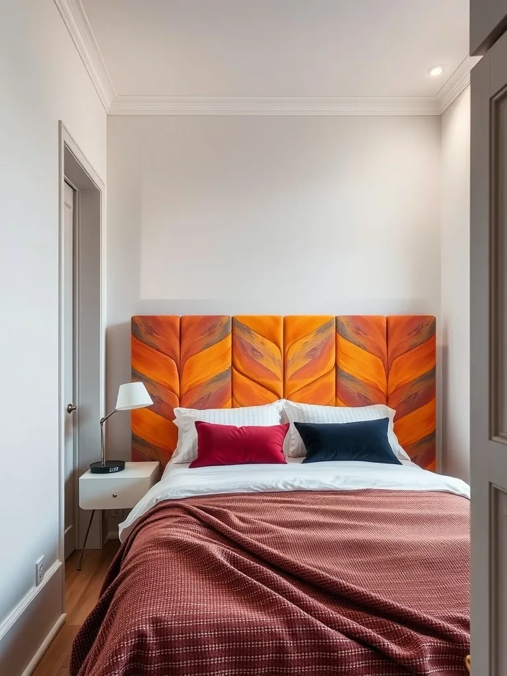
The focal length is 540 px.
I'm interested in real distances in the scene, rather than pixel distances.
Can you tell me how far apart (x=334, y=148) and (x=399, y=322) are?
1.33 m

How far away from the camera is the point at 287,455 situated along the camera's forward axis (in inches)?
137

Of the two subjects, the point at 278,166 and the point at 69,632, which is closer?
the point at 69,632

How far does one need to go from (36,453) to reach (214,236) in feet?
6.78

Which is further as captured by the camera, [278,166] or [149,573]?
[278,166]

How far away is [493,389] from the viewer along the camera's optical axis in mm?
812

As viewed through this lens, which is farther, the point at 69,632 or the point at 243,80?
the point at 243,80

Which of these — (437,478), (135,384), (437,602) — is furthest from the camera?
(135,384)

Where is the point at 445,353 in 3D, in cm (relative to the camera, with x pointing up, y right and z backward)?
(-11, 135, -383)

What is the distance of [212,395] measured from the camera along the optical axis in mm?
3729

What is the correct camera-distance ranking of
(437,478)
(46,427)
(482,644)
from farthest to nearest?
(437,478), (46,427), (482,644)

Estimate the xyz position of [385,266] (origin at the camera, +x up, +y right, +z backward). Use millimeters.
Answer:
(513, 944, -3902)

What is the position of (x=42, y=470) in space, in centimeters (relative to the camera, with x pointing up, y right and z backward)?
(-58, -92, -238)

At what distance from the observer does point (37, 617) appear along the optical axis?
228cm

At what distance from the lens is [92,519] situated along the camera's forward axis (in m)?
3.43

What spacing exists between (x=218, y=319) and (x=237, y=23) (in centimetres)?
177

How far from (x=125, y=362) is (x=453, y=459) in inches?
92.5

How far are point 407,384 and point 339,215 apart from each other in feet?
4.23

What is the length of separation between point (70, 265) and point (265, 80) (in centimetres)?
175

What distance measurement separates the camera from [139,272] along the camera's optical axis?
383 centimetres

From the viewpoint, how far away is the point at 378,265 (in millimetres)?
3898

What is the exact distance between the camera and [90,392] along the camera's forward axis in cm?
362

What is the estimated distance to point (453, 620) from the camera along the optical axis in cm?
147
